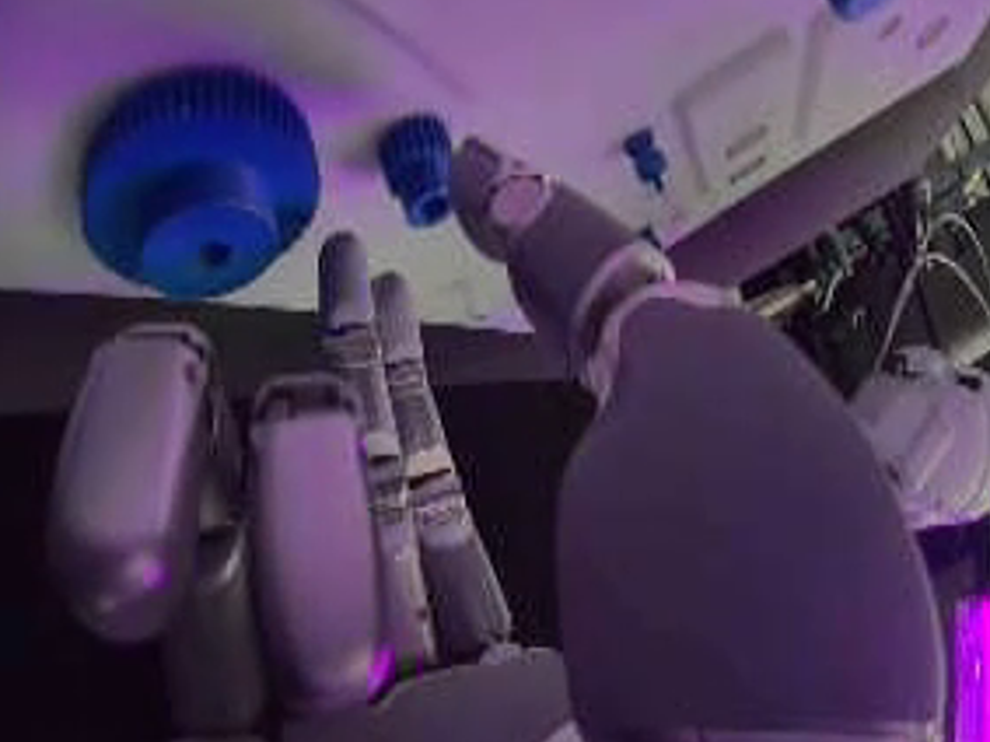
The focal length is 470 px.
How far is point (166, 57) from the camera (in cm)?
7.2
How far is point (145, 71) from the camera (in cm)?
7.1
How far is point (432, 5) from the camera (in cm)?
9.3
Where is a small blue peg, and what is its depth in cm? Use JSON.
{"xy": [411, 166], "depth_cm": 12.3}
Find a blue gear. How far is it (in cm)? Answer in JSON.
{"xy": [204, 180], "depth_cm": 8.5}
